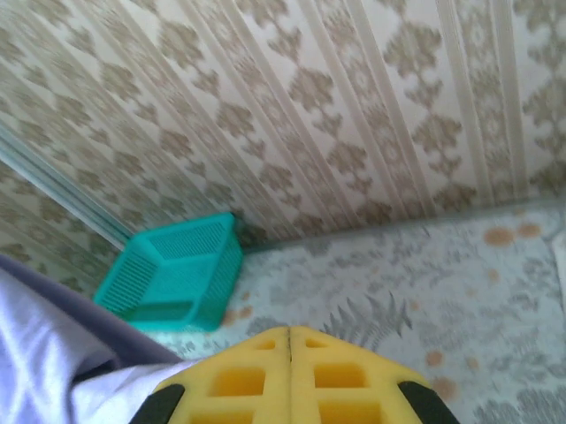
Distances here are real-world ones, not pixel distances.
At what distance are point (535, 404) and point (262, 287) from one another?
46.0cm

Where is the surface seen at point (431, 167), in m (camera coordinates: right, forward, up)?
(0.232, 0.549, 0.071)

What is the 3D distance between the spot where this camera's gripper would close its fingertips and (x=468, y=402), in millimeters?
427

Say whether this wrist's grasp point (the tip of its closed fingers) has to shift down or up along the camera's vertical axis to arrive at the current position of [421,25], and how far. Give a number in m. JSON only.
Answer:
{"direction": "up", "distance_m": 0.254}

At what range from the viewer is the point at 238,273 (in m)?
0.748

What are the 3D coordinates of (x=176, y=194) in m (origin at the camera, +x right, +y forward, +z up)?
(-0.237, 0.749, 0.037)

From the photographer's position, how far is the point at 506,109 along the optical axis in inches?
17.86

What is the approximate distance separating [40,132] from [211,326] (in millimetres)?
519

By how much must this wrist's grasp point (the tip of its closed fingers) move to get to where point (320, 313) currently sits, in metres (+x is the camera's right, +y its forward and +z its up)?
(0.059, 0.499, -0.139)

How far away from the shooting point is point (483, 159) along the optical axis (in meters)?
0.517

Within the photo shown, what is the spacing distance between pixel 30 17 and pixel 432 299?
0.724 metres

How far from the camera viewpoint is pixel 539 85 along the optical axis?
421mm

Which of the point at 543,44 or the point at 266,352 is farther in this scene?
the point at 543,44

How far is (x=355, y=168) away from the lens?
584mm

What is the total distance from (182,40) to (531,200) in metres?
0.583

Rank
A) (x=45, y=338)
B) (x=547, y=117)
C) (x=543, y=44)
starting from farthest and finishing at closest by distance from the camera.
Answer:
(x=547, y=117) → (x=543, y=44) → (x=45, y=338)

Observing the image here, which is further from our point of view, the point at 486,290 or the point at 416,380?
the point at 486,290

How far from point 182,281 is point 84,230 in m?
0.269

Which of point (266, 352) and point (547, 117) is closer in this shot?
point (266, 352)

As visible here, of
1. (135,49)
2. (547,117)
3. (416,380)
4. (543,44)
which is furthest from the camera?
(135,49)

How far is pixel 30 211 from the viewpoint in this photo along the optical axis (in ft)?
2.436

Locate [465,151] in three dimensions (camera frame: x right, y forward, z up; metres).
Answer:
(0.270, 0.514, 0.090)

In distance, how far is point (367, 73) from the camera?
45.8 centimetres

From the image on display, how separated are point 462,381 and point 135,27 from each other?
638 mm

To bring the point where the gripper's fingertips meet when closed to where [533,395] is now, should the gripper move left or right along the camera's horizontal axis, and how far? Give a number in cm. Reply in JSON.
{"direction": "right", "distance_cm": 27.6}

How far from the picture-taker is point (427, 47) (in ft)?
1.366

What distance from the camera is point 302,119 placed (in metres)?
0.535
